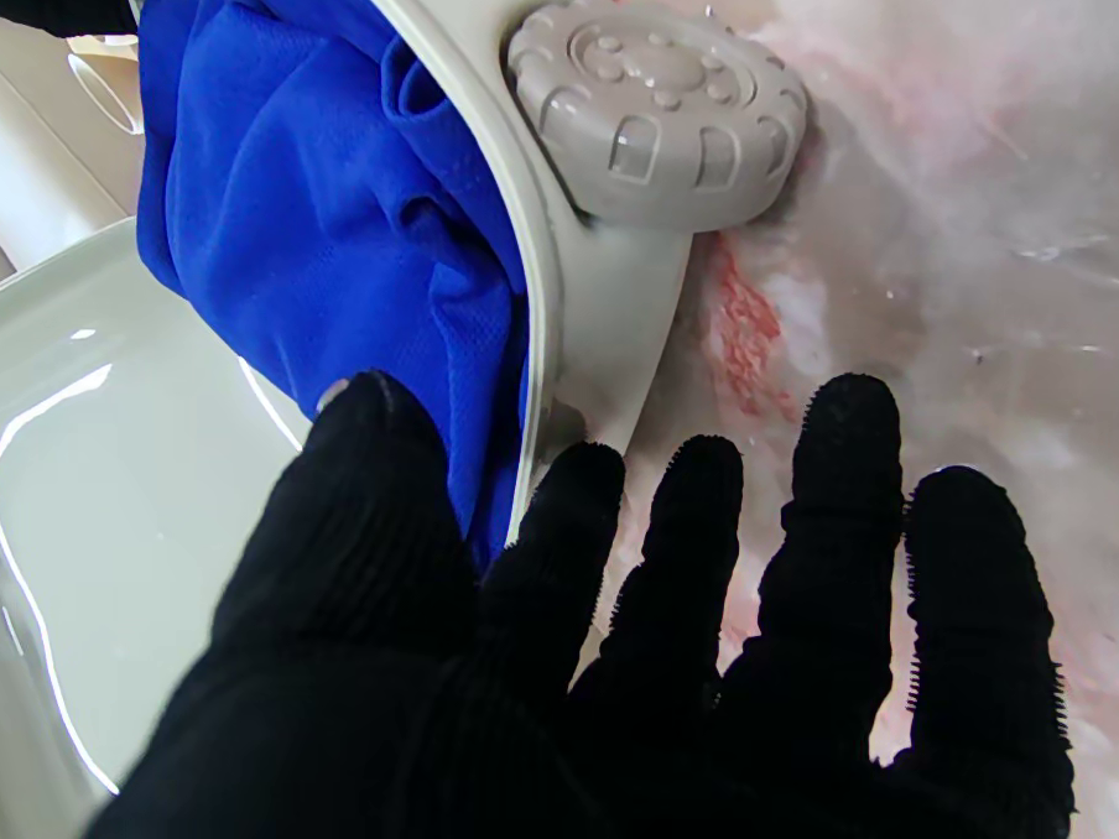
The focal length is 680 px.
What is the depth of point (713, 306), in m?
0.188
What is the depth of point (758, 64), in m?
0.132
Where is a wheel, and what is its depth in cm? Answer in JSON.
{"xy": [659, 108], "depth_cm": 11.7}
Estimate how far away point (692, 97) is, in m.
0.122
